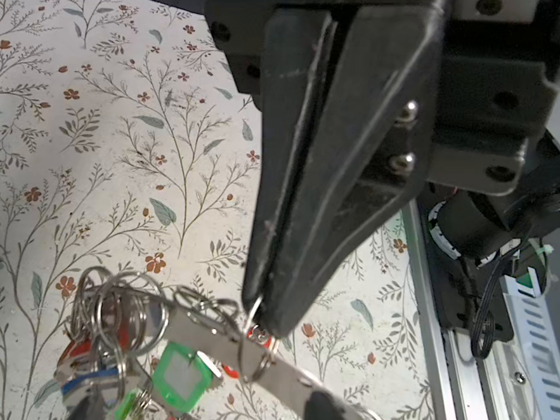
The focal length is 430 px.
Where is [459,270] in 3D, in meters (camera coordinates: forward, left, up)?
(0.471, -0.171, -0.053)

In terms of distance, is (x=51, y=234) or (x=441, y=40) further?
(x=51, y=234)

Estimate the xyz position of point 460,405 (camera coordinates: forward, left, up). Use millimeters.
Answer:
(410, -146, -152)

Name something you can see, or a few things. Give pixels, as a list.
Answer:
- green tag (179, 376)
- keyring (285, 374)

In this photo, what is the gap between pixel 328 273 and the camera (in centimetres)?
12.9

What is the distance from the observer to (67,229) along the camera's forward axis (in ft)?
1.147

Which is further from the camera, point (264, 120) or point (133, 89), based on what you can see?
point (133, 89)

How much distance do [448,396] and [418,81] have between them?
13.84 inches

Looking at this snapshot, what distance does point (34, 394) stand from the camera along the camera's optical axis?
11.09 inches

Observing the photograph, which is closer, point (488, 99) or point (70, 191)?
point (488, 99)

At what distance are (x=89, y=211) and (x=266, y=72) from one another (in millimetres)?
301

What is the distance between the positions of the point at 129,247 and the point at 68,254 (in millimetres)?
51

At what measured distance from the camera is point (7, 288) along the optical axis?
308 millimetres

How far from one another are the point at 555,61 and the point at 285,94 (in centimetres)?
7.0

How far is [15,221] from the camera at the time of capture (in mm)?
335

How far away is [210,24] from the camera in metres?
0.140

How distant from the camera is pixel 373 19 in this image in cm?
11.3

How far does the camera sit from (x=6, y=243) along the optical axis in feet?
1.062
